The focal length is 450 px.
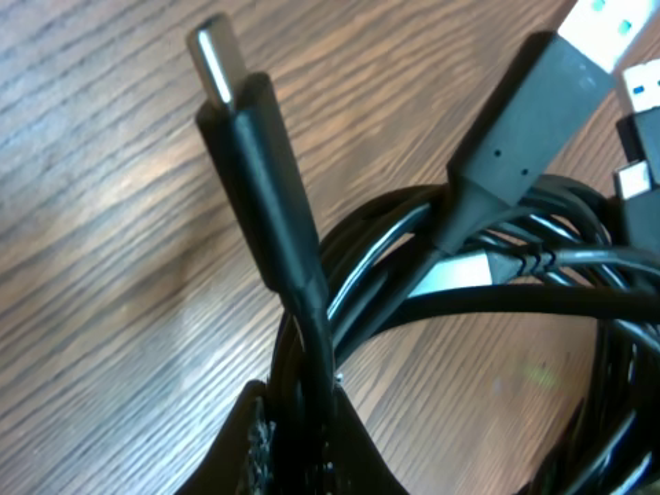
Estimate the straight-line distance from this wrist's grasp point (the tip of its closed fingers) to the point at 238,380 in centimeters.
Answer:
11.8

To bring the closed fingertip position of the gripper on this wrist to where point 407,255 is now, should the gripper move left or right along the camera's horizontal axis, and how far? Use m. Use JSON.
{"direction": "right", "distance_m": 0.025}

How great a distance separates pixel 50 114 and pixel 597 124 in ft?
1.342

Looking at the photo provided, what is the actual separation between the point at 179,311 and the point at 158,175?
0.057 metres

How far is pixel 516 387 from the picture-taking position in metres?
0.343

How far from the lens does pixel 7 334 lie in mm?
148

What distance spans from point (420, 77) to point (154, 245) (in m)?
0.178

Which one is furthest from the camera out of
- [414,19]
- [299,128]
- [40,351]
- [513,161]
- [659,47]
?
[659,47]

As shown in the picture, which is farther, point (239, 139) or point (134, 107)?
point (134, 107)

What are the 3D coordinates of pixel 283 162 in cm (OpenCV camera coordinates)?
(-0.7, -1.3, 6.7)

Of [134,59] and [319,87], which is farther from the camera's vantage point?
[319,87]

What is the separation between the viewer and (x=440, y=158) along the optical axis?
277 millimetres

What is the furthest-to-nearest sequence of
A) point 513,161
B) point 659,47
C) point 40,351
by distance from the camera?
point 659,47
point 40,351
point 513,161

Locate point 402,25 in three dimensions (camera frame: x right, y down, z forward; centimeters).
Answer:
(4.0, -12.3, 25.0)

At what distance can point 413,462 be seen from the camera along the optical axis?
28.0 centimetres

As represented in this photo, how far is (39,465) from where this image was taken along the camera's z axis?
15.6 centimetres

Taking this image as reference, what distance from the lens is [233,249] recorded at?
7.79 inches

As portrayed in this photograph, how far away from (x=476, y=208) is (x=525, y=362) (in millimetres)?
288

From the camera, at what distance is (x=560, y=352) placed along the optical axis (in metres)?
0.379

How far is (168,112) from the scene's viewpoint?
0.177 m

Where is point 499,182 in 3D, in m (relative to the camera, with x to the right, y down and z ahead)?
(0.038, -0.015, 0.102)

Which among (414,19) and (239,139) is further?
(414,19)

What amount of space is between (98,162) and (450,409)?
0.254m

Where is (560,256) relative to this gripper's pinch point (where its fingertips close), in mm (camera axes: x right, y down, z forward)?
(66, -32, 22)

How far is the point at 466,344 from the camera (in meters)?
0.304

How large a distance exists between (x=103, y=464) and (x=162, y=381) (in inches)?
1.49

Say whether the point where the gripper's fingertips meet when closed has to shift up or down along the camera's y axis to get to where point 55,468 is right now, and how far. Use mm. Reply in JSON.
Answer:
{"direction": "down", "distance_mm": 49}
